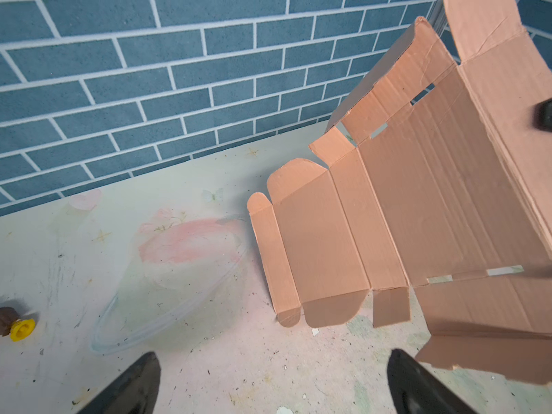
Point 541,308 appears at a camera distance of 15.7 cm.
Point 532,295 sits 16.0 cm from the camera.
The camera depth at point 24,214 is 39.9 cm.
Between point 107,211 and point 86,70, the nearer to the camera turns out to be point 86,70.
Point 244,240 and point 24,214 sit about 38.9 cm from each other.
From the lens, point 88,71 is about 35.0 cm away.
